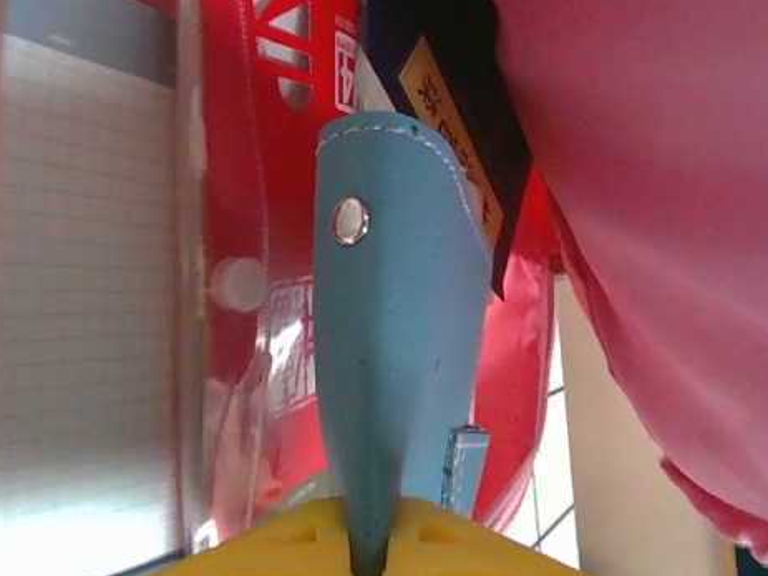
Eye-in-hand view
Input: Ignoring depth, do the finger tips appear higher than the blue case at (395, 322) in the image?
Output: no
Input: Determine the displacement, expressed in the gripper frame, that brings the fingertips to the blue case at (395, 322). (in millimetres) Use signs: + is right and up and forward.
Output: 4, 29, 9
